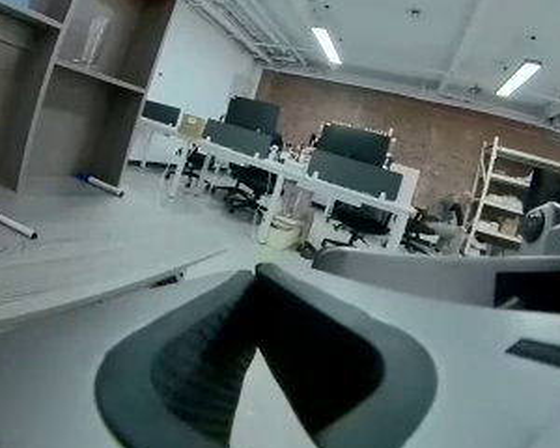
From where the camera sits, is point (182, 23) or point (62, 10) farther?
point (182, 23)

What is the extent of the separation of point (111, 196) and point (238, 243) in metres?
1.99

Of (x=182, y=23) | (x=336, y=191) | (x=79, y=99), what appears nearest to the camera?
(x=79, y=99)

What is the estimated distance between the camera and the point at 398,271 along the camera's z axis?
103 mm

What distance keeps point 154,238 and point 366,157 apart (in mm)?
2155

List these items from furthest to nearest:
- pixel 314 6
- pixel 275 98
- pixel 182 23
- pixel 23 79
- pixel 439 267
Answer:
pixel 275 98 → pixel 182 23 → pixel 314 6 → pixel 23 79 → pixel 439 267

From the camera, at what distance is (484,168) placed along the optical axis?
4.19 metres

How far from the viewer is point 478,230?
4172mm

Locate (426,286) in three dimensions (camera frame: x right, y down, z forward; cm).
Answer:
(5.0, 2.3, 9.7)

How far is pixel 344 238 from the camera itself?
3.73 metres

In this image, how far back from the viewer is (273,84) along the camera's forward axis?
5.03 metres

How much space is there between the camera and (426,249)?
4.03 m

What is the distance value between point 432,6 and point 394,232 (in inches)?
95.15

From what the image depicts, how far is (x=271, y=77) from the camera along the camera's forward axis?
500.7 centimetres

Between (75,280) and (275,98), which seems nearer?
(75,280)

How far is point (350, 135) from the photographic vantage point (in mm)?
2373

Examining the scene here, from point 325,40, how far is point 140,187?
3.08m

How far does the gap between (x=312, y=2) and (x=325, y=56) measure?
5.034ft

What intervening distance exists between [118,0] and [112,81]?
0.812ft

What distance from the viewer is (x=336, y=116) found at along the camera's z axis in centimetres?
485.1

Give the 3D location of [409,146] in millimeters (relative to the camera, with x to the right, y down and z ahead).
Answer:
(2263, -1216, 4569)

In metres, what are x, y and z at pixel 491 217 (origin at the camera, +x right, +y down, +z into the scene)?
(3.391, 0.107, 4.170)

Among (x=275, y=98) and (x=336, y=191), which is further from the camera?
(x=275, y=98)
